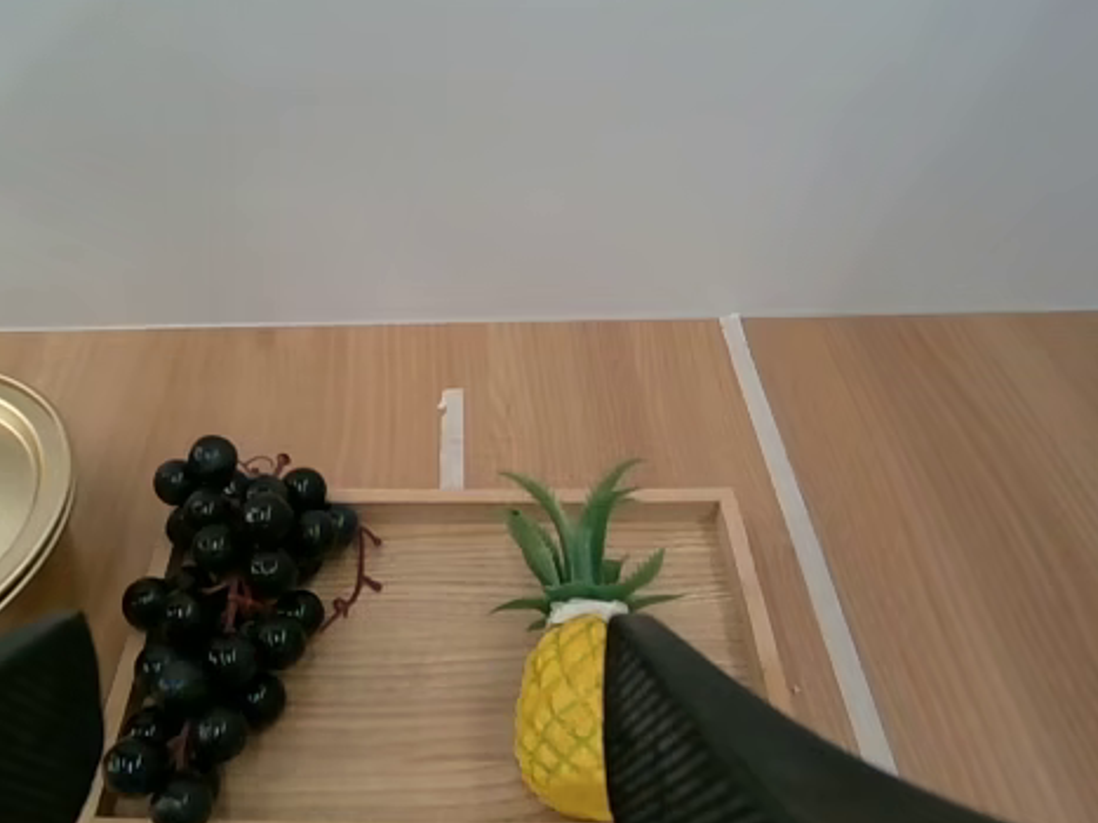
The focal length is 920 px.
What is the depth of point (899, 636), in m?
0.385
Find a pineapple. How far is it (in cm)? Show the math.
Pixel: (584, 586)
Edges: (577, 518), (606, 818)
Size in pixels = √((606 − 577)² + (818 − 518)²) = 301 px
True size ≈ 10.6 cm
Depth = focal length × true size / size in pixels = 920 × 10.6 / 301 = 32.4 cm
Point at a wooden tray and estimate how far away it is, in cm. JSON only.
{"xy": [386, 772], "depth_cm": 34.2}
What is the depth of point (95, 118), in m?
0.454
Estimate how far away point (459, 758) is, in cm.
34.5
